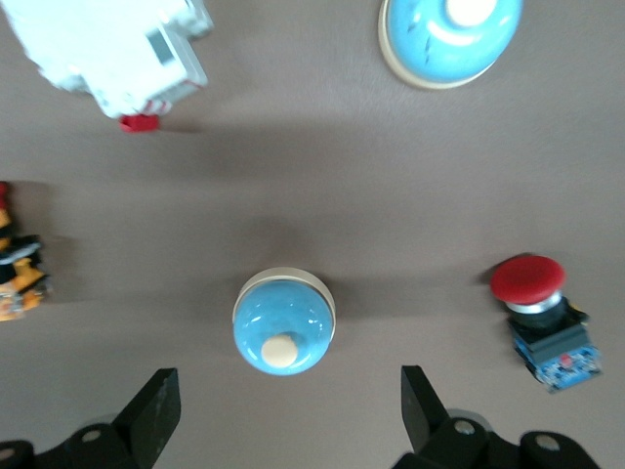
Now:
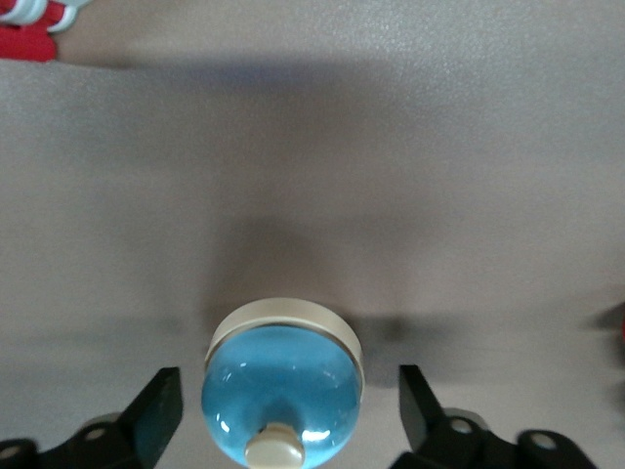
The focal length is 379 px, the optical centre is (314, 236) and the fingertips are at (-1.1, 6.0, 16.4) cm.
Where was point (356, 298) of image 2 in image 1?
[329, 266]
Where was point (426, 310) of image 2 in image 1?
[372, 273]
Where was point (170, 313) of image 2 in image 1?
[213, 278]
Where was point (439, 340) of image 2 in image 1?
[381, 293]
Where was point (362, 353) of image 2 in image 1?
[333, 300]
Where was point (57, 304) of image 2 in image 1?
[141, 275]
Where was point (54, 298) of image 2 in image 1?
[140, 271]
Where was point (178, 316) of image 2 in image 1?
[218, 280]
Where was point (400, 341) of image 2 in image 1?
[357, 294]
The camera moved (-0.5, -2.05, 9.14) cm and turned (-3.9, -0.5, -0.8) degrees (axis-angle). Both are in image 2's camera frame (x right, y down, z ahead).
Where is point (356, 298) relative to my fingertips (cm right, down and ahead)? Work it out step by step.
Same point in image 1: (329, 266)
Lens distortion: small
With the camera's turn undone = (329, 266) rotated by (3.9, 0.5, 0.8) degrees = (332, 240)
Shift in y = 240 - 298 = -58 px
Pixels from centre = 240 - 236 = 4 px
Depth = (focal length · move down - pixels from centre · move ahead) / shift = (379 · (-2.05) - 4 · 9.14) / (-58) = (-776.95 - 36.56) / (-58) = -813.51 / (-58) = 14.0 cm
Right of the camera = (x - centre x) · depth / focal length = (356 - 314) · 14.0 / 379 = 1.6 cm
Down from the camera = (y - centre y) · depth / focal length = (298 - 236) · 14.0 / 379 = 2.3 cm
Offset = (right, down, depth) - fingertips = (1.6, 2.3, 14.0) - (-1.1, 6.0, 16.4) = (2.7, -3.7, -2.4) cm
Is that point where the fingertips would close? no
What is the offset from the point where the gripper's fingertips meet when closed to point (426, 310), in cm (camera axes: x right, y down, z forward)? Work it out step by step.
Same point in image 1: (372, 273)
Lens distortion: small
With the camera's turn undone = (372, 273) rotated by (3.9, 0.5, 0.8) degrees = (375, 248)
Shift in y = 248 - 310 = -62 px
Pixels from centre = 248 - 236 = 12 px
Depth = (focal length · move down - pixels from centre · move ahead) / shift = (379 · (-2.05) - 12 · 9.14) / (-62) = (-776.95 - 109.68) / (-62) = -886.63 / (-62) = 14.3 cm
Right of the camera = (x - centre x) · depth / focal length = (426 - 314) · 14.3 / 379 = 4.2 cm
Down from the camera = (y - centre y) · depth / focal length = (310 - 236) · 14.3 / 379 = 2.8 cm
Offset = (right, down, depth) - fingertips = (4.2, 2.8, 14.3) - (-1.1, 6.0, 16.4) = (5.3, -3.2, -2.1) cm
Is that point where the fingertips would close? no
